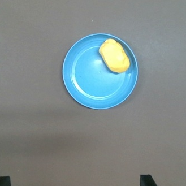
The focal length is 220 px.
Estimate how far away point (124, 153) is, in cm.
61.1
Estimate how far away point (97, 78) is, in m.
0.589
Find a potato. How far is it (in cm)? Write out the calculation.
Pixel: (113, 56)
Edges: (105, 40), (123, 72)
Size in the image = √((123 − 105)² + (72 − 40)²) = 37 px
Physical size ≈ 9.3 cm
Distance = focal length × physical size / size in the image = 220 × 9.3 / 37 = 55.3 cm
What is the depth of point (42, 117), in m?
0.611
